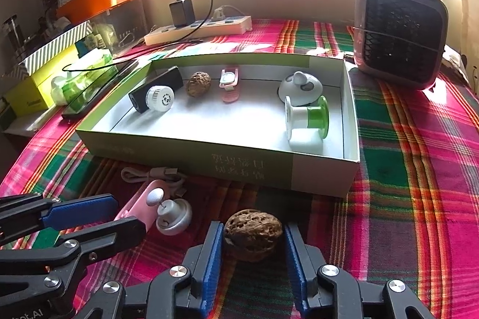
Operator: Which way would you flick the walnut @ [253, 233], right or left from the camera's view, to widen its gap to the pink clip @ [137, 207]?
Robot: right
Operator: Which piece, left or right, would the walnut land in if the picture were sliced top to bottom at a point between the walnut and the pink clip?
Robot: right
